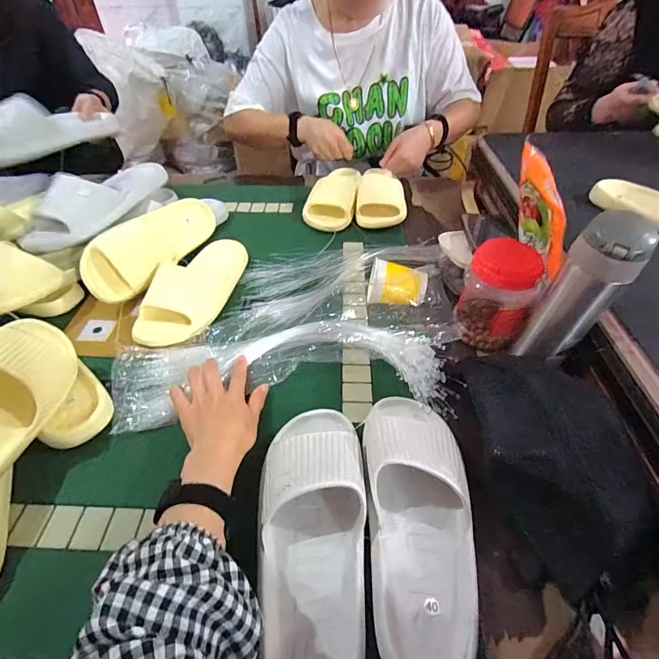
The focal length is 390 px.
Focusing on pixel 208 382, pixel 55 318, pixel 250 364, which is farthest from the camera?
pixel 55 318

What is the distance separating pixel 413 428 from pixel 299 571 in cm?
17.8

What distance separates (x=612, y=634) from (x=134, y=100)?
2.531m

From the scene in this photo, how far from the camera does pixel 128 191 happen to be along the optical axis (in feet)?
2.254

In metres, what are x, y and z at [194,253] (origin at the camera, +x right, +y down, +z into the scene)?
(-0.230, -0.130, 0.662)

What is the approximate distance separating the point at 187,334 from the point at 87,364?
13.2 centimetres

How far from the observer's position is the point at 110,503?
40.9cm

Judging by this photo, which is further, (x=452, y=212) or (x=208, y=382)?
(x=452, y=212)

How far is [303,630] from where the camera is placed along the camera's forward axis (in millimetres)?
324

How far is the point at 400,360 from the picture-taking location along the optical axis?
0.513 m

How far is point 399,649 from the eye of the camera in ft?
1.038

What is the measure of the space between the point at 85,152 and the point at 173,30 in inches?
58.63

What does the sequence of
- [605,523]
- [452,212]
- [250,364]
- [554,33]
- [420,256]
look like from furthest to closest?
[554,33] → [452,212] → [420,256] → [250,364] → [605,523]

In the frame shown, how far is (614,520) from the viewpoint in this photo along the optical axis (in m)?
0.344

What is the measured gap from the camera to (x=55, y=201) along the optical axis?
620 mm

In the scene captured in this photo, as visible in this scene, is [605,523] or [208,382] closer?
[605,523]

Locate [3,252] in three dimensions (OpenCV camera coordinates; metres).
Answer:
(-0.460, -0.109, 0.547)

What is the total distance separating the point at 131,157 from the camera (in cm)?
205.4

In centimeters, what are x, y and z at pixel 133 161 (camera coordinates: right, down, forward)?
(-106.1, -91.0, 210.6)

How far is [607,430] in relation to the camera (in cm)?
38.7

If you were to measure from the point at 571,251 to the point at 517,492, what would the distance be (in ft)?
0.850

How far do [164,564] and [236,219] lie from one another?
700 mm

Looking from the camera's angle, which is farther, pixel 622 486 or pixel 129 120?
pixel 129 120
